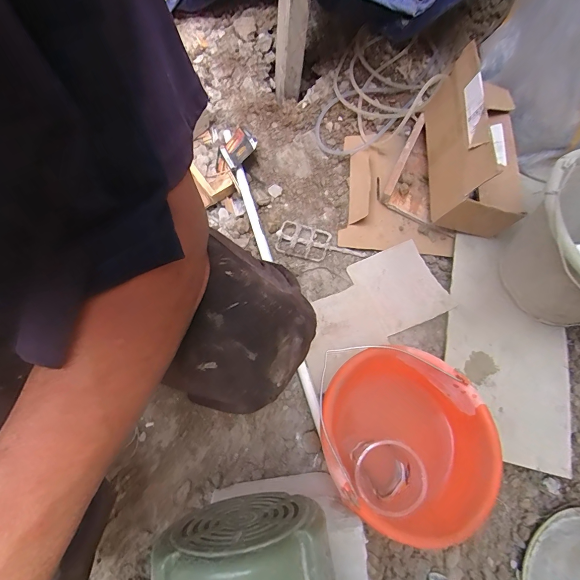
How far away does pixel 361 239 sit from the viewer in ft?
2.419

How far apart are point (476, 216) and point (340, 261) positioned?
0.918ft

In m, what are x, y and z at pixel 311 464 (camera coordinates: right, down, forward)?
(0.038, 0.305, 0.595)

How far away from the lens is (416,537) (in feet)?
1.397

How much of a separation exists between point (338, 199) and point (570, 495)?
0.739 m

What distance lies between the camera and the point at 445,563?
1.930ft

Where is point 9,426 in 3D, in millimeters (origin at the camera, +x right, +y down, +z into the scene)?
(-147, 72, 179)

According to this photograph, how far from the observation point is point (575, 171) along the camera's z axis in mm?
591

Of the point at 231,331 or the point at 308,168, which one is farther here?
the point at 308,168

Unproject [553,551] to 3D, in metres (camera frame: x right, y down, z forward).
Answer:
(0.435, 0.433, 0.565)

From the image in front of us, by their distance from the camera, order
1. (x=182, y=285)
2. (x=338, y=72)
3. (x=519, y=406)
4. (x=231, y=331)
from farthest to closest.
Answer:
(x=338, y=72)
(x=519, y=406)
(x=231, y=331)
(x=182, y=285)

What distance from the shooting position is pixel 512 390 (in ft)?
2.015

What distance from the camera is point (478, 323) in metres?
0.652

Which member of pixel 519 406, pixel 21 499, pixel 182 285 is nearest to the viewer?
pixel 21 499

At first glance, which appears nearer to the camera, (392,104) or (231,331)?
(231,331)

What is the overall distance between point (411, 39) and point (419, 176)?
433mm

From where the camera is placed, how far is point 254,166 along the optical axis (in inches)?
34.29

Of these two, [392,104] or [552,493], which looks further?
[392,104]

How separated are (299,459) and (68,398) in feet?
1.674

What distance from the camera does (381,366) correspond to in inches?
21.08

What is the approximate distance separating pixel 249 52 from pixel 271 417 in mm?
955

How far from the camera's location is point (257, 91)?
918 mm

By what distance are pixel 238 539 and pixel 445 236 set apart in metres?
0.677
